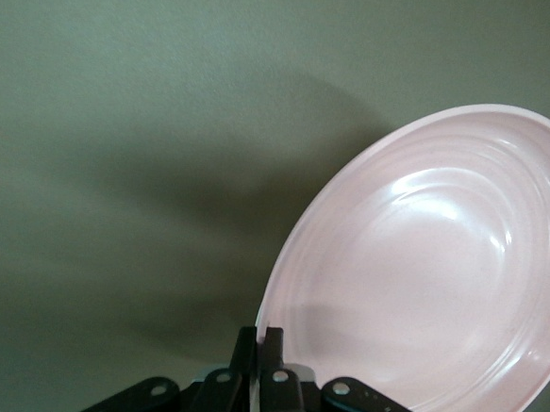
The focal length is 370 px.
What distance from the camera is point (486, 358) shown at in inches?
7.84

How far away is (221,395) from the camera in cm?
10.7

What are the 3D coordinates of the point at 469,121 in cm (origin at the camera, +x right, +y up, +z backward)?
(8.2, 3.6, -15.2)

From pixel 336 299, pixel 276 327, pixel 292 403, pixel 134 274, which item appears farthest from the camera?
pixel 134 274

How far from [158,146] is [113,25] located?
62 millimetres

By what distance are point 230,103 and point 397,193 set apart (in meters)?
0.101

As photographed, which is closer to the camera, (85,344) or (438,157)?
(438,157)

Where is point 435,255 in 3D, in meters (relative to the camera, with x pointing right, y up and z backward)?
(0.082, -0.025, -0.185)

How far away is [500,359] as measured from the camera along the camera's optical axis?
0.198 meters

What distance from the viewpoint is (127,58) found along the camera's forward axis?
186 millimetres

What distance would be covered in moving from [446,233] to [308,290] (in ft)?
0.248

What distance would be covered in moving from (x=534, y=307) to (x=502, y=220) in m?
0.054

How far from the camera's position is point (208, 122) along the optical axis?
0.661ft

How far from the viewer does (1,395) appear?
217 millimetres

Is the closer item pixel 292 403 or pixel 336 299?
pixel 292 403

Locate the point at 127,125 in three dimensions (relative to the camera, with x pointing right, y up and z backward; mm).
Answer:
(-77, 42, -194)

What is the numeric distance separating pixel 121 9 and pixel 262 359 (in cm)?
17.4

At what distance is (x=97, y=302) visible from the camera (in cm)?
21.5

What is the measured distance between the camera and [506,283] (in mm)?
190

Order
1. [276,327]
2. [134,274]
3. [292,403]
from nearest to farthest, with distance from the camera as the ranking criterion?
1. [292,403]
2. [276,327]
3. [134,274]

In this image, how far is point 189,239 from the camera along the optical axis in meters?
0.217
